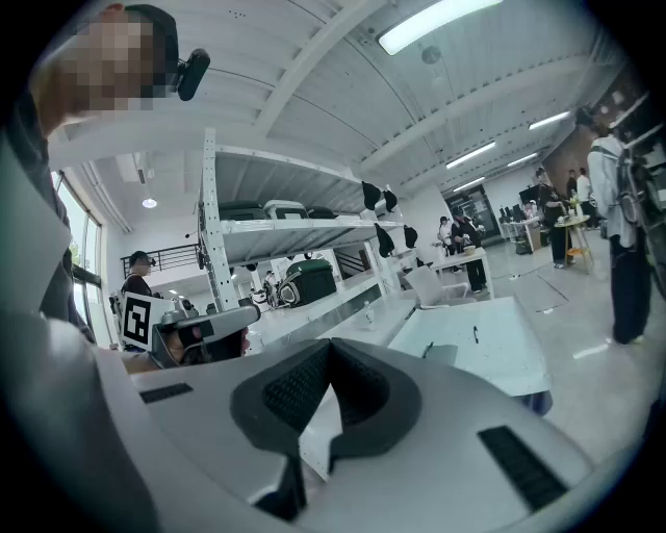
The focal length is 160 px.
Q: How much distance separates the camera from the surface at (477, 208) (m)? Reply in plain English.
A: The camera sees the surface at (477, 208) at a depth of 4.229m.
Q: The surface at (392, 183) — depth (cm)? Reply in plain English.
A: The z-distance from the camera to the surface at (392, 183) is 399.3cm.
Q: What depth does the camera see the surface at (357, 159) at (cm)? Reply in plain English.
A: The camera is separated from the surface at (357, 159) by 259.3cm.
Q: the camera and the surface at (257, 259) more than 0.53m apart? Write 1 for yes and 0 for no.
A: 1
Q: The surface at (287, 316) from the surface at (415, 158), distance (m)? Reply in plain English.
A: Taking depth into account, the surface at (287, 316) and the surface at (415, 158) are 3.954m apart.
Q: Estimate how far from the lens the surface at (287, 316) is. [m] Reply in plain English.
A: The range from the camera to the surface at (287, 316) is 0.655m.
